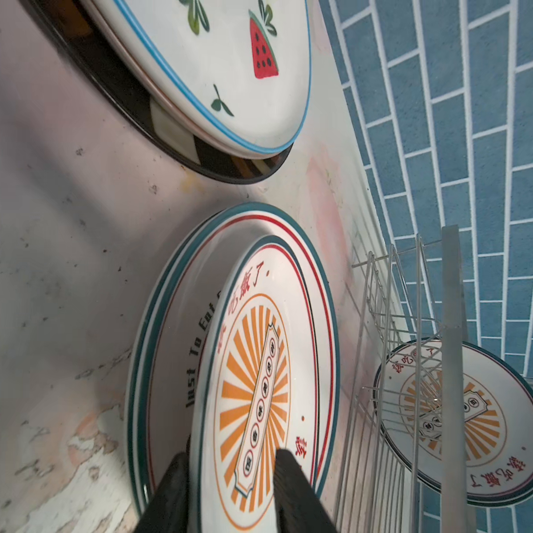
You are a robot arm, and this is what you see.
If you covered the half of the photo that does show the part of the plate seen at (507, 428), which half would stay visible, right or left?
left
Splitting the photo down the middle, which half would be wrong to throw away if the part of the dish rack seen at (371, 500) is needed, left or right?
right
